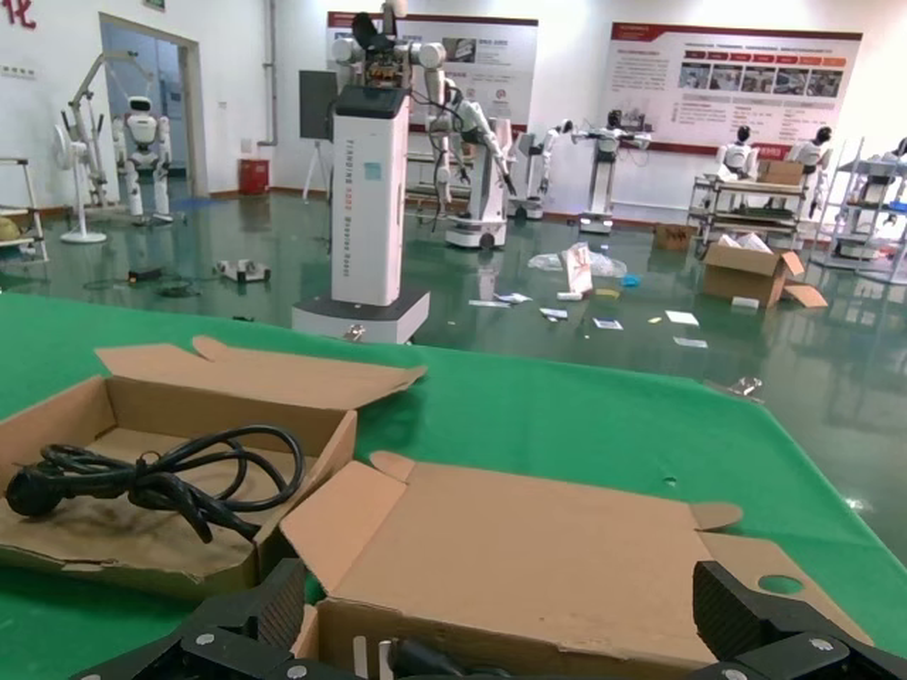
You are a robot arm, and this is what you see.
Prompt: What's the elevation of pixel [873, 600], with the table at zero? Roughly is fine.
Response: 0 millimetres

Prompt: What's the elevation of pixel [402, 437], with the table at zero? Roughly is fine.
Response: 0 millimetres

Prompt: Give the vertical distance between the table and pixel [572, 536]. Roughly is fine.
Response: 19 millimetres

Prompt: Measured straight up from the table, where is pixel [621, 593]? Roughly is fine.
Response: 30 millimetres

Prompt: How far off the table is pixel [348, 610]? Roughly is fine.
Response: 50 millimetres

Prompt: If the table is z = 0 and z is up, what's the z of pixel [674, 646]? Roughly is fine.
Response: 41 millimetres

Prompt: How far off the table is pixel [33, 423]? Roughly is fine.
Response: 44 millimetres

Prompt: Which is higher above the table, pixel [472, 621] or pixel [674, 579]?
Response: Pixel [472, 621]

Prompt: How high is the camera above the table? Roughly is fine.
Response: 280 millimetres

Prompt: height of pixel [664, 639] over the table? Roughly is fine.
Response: 40 millimetres

